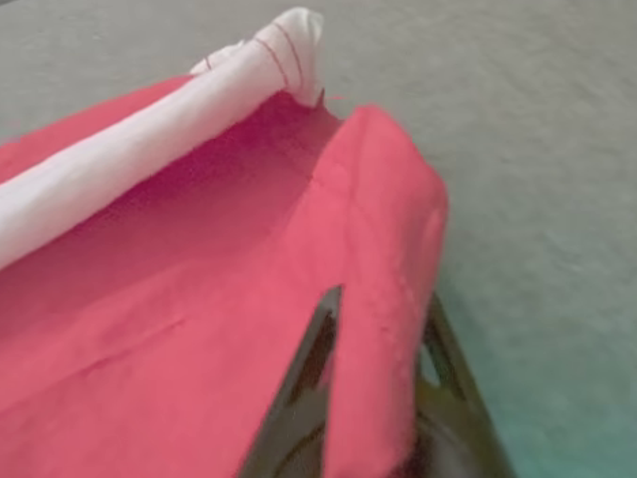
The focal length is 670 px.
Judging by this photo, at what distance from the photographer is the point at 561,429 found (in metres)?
0.115

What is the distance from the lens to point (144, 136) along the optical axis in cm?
12.8

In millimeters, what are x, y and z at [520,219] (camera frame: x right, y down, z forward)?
(44, -4, 144)

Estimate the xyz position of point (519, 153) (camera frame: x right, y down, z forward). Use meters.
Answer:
(0.048, -0.020, 0.157)

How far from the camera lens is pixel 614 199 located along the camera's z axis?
143mm

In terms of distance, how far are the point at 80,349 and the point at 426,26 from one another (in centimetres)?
13.2

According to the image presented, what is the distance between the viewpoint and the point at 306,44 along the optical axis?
0.137 meters

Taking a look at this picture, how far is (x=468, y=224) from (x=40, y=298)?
8.9 cm

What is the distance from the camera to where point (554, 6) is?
19.1cm

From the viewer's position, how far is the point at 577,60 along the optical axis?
0.174 metres

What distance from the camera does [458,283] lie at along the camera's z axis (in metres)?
0.137

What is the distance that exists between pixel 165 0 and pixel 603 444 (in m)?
0.201

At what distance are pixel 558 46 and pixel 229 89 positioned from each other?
98mm

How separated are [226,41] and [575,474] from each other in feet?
0.524

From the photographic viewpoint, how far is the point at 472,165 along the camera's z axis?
15.7 cm

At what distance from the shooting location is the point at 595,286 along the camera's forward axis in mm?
131

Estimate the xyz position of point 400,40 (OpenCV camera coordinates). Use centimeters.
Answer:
(2.4, -5.7, 19.4)
